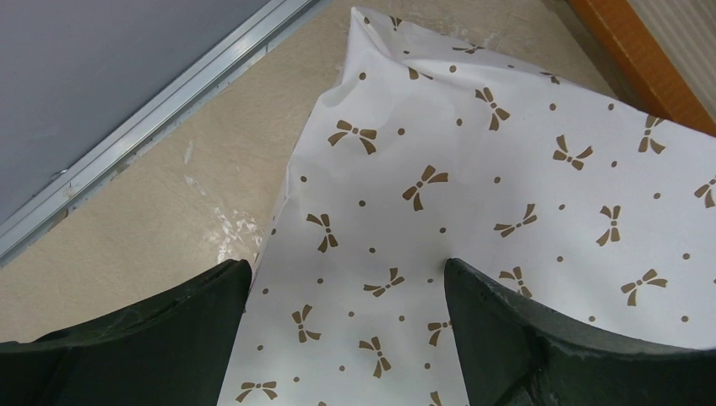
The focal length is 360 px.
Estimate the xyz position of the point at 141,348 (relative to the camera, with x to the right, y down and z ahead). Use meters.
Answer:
(-0.047, 0.030, 0.076)

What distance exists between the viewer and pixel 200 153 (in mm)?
219

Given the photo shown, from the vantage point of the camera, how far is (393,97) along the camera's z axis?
14.9 centimetres

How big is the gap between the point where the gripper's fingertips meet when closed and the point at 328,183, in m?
0.035

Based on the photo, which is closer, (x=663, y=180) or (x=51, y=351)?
(x=51, y=351)

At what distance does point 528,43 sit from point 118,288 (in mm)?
291

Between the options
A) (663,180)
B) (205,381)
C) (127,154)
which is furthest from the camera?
(127,154)

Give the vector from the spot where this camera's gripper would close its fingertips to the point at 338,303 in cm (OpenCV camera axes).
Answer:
(-0.4, 1.9, 1.2)

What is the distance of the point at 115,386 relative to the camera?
6.8 centimetres

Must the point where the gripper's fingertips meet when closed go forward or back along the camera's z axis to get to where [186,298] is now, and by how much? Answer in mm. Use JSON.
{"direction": "back", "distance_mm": 52}

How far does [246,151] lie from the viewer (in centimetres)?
21.8

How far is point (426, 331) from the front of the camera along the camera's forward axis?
16.1 centimetres

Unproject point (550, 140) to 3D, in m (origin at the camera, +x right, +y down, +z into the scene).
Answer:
(0.078, -0.027, 0.151)

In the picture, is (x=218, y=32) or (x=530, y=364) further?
(x=218, y=32)

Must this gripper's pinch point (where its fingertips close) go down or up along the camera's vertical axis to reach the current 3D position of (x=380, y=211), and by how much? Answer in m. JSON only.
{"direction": "up", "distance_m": 0.022}

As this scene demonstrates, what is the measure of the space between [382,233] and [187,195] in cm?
13.4

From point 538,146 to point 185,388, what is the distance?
15.2 centimetres

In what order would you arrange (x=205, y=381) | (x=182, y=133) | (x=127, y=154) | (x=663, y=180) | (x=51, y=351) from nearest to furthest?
1. (x=51, y=351)
2. (x=205, y=381)
3. (x=663, y=180)
4. (x=182, y=133)
5. (x=127, y=154)

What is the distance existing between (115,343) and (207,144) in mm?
170

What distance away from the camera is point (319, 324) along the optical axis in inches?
6.29

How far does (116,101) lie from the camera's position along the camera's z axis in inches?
9.31

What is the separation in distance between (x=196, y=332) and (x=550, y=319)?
0.093 meters

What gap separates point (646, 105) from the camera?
19.5 cm

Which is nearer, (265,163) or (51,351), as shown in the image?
(51,351)

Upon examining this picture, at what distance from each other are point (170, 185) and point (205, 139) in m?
0.036

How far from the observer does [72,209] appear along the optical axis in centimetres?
24.3

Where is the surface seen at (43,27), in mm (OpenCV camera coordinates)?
(-146, -82, 165)
